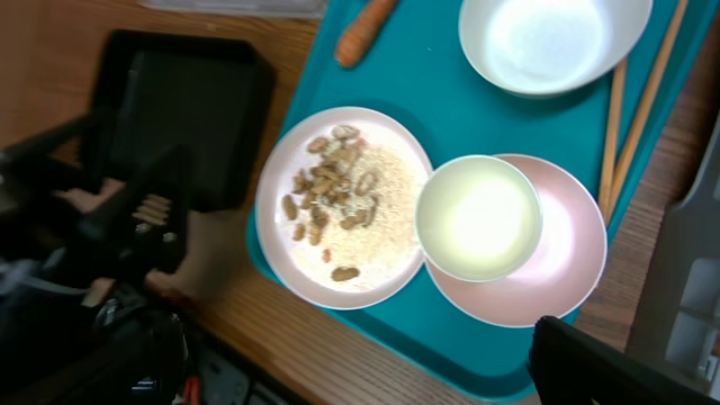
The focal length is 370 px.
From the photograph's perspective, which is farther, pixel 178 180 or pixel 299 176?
pixel 299 176

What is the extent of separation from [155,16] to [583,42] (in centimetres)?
51.9

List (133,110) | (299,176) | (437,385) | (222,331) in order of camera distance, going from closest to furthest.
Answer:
(437,385) → (299,176) → (222,331) → (133,110)

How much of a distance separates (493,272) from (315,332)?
0.209 metres

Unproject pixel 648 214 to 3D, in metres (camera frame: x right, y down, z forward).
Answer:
(0.210, 0.010, 0.260)

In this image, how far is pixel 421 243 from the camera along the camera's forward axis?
0.759ft

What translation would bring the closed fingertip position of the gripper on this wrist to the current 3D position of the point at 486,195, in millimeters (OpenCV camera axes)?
(81, -38, 133)

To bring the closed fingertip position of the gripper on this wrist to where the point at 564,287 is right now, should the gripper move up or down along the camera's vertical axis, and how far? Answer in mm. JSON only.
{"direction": "down", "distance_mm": 26}

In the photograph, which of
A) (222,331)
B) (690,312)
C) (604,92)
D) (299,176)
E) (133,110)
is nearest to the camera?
(690,312)

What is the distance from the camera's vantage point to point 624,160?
0.834 ft

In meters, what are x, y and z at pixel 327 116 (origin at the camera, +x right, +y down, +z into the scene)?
(-0.028, -0.082, 0.354)

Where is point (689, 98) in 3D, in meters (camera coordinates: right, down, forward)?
(0.234, -0.072, 0.254)

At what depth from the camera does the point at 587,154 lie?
0.901 ft

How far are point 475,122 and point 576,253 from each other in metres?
0.130

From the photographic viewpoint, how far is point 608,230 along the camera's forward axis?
0.834ft

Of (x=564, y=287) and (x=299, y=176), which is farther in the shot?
(x=299, y=176)

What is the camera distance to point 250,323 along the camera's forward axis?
39.5 cm

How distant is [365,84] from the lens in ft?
1.173

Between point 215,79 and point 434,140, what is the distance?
0.282m

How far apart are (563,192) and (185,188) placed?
26.3 centimetres

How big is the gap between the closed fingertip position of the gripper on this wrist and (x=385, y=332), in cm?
24.5

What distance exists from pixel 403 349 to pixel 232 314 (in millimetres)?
201

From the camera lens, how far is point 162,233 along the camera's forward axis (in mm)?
242

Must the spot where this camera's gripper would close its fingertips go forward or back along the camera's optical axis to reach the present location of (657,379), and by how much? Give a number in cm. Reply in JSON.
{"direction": "back", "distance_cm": 3.3}

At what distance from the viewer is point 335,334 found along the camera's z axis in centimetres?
35.3

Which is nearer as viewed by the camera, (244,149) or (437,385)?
(437,385)

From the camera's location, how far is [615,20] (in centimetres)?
25.6
